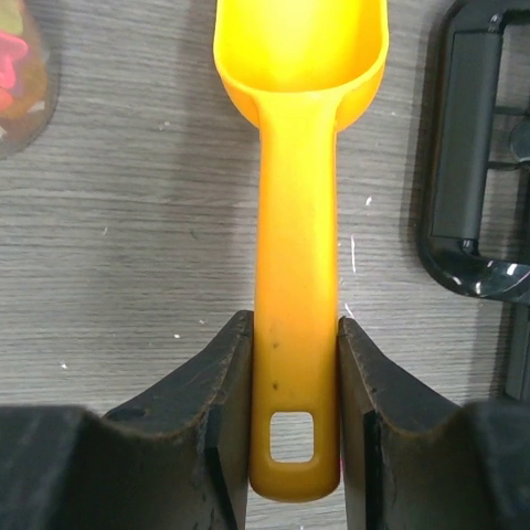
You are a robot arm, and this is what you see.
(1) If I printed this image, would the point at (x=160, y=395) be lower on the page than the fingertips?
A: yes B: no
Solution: A
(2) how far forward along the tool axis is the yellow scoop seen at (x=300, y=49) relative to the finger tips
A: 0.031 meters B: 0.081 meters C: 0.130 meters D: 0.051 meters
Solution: B
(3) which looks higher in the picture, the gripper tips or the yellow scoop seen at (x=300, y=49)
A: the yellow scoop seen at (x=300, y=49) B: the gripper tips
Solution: A
